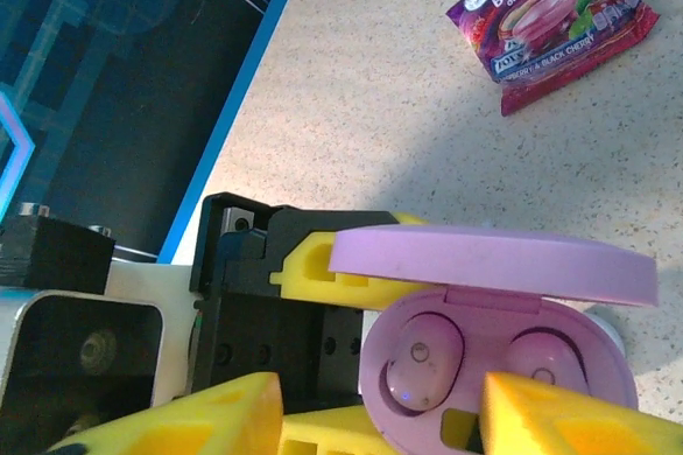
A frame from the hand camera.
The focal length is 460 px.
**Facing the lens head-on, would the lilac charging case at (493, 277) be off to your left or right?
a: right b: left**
b

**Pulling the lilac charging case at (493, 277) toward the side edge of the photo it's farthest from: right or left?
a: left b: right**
a

